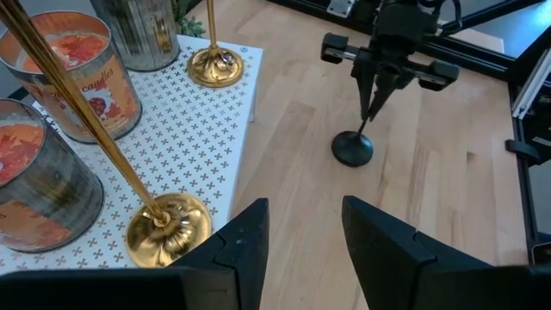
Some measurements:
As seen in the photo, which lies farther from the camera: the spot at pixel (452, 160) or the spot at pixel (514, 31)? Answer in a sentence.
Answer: The farther one is the spot at pixel (514, 31).
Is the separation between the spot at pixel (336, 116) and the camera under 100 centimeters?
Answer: Yes.
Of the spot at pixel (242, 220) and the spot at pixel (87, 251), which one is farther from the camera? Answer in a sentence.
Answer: The spot at pixel (87, 251) lies farther out.
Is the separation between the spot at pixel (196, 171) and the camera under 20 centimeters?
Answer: No.
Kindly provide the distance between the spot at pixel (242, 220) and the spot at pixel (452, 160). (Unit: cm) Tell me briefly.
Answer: approx 51.8 centimeters
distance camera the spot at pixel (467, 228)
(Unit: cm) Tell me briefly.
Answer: Roughly 42.3 centimeters.
